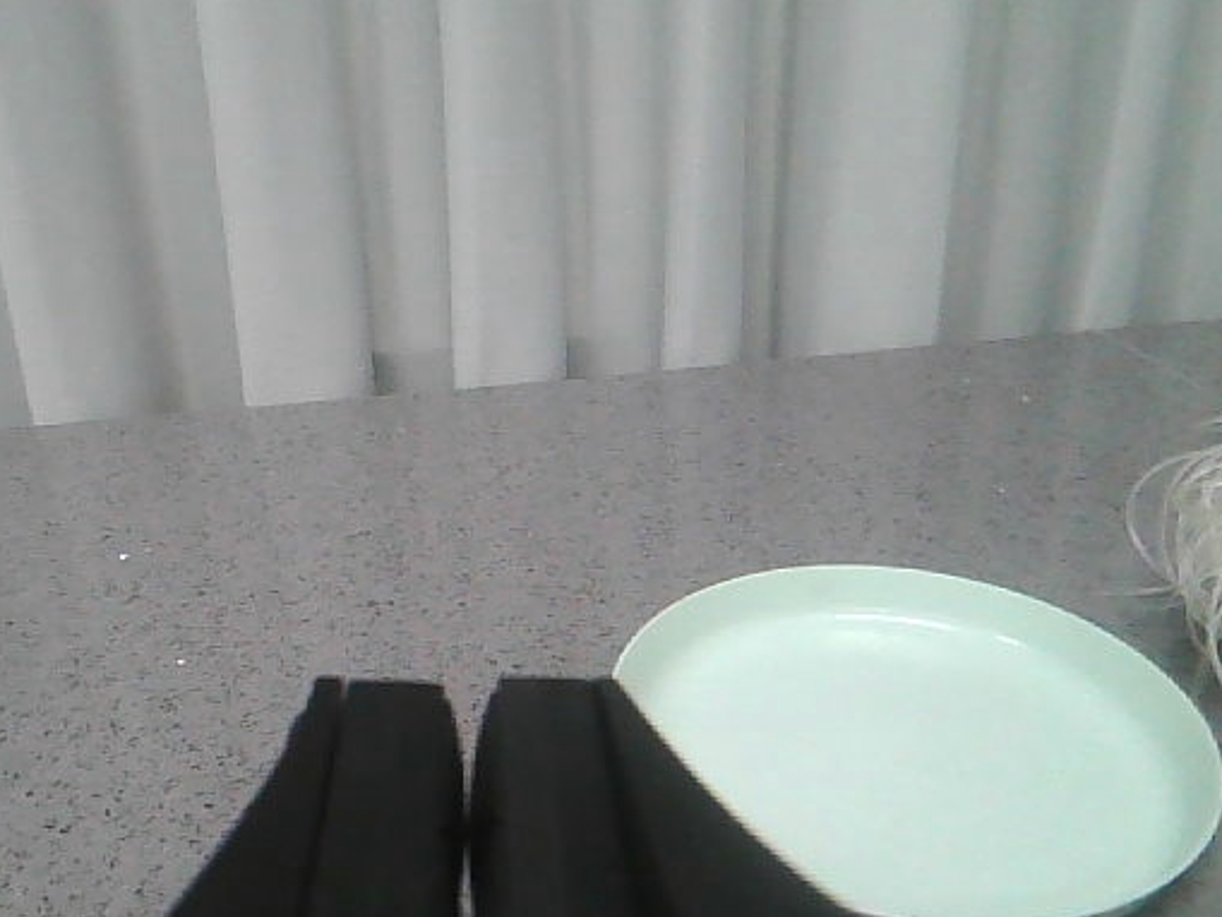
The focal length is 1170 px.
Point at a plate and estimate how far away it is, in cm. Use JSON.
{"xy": [985, 774], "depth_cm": 38.8}
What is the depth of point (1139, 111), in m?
0.724
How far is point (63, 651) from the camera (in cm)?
48.0
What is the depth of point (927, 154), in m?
0.714
